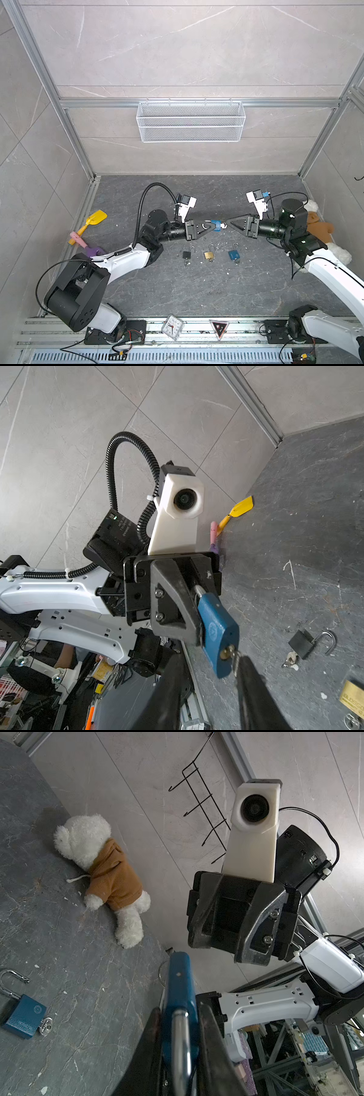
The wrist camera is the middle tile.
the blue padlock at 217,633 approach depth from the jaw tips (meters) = 0.026
